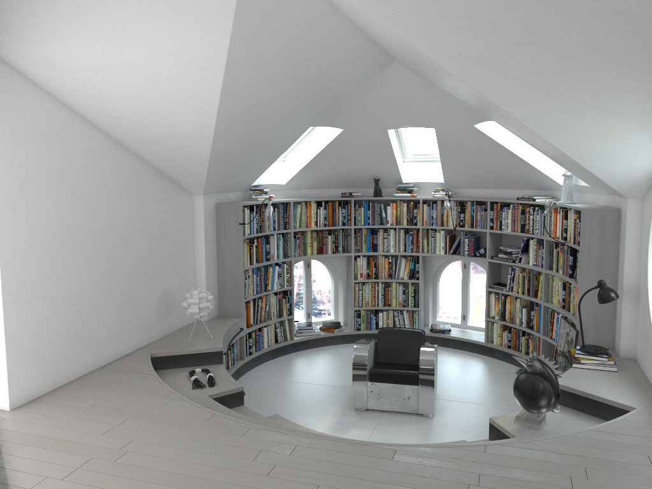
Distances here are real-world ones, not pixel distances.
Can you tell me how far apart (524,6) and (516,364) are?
5.18m

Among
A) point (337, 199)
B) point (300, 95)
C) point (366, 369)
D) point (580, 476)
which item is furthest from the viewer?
point (337, 199)

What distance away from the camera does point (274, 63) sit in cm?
417

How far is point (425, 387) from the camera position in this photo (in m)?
5.54

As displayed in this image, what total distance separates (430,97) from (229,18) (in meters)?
3.36

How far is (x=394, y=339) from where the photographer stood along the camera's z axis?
6107mm

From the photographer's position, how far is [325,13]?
3.87 m

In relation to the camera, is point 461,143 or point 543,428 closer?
point 543,428

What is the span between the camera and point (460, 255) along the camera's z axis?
7522 millimetres

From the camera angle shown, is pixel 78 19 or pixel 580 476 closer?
pixel 580 476

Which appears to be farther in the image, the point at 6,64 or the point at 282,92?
the point at 282,92

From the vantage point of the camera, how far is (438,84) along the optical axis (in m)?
5.44

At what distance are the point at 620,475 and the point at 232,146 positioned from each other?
4043 millimetres

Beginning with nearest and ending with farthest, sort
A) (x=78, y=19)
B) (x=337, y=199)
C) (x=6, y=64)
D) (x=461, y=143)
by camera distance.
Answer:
1. (x=78, y=19)
2. (x=6, y=64)
3. (x=461, y=143)
4. (x=337, y=199)

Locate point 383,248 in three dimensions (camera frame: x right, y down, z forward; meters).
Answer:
(0.82, 0.30, 8.00)

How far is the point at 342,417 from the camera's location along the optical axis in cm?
560

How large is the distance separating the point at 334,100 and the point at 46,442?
4.02 metres

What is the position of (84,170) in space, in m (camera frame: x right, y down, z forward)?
(-2.07, -0.49, 4.82)

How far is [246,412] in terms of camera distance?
491 centimetres

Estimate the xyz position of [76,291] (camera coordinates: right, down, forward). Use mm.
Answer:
(-2110, 545, 4777)

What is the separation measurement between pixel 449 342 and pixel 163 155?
4.57m

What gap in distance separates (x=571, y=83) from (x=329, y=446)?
8.95 ft

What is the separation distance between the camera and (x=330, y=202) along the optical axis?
25.2 feet
